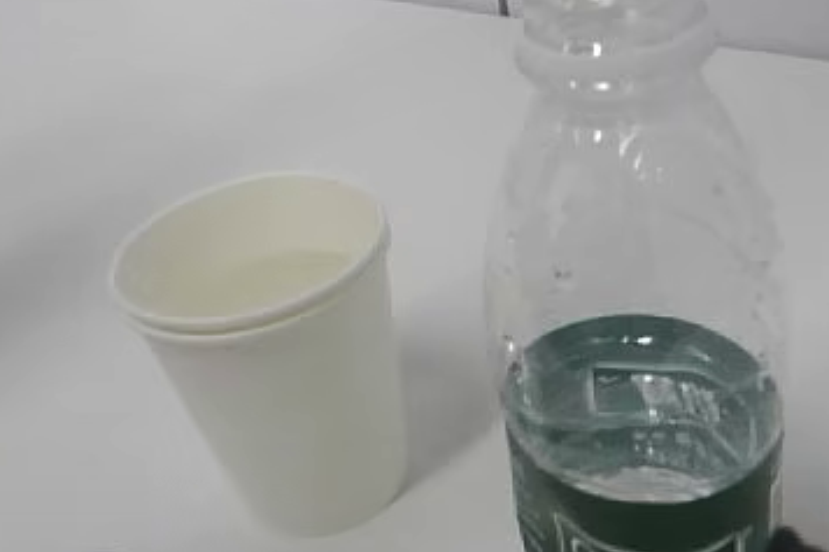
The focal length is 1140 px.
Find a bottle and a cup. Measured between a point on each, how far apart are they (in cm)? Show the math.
Bottle: pixel (632, 299), depth ≈ 20.8 cm
Cup: pixel (250, 287), depth ≈ 34.5 cm
Offset in the image plane ≈ 9.5 cm
Depth offset = 34.5 - 20.8 = 13.7 cm
Straight-line distance = √(offset in the image plane² + depth offset²) = √(9.5² + 13.7²) = 16.7 cm
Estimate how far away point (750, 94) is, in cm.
51.7
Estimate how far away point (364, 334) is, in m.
0.301
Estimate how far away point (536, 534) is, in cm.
25.0
